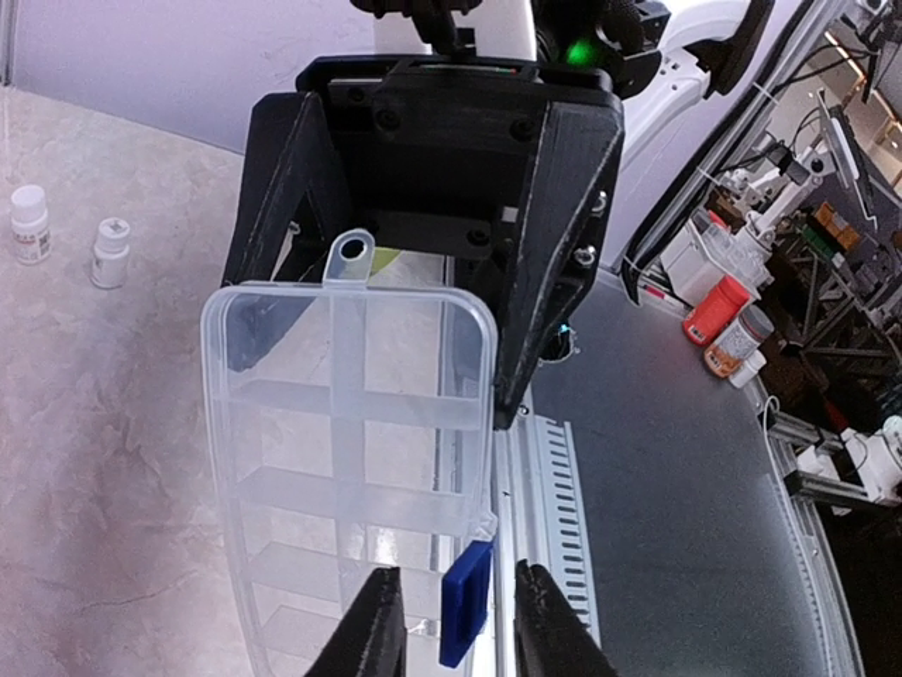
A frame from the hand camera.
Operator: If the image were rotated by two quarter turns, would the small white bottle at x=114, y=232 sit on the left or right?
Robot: right
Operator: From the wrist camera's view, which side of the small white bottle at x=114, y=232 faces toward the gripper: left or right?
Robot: right
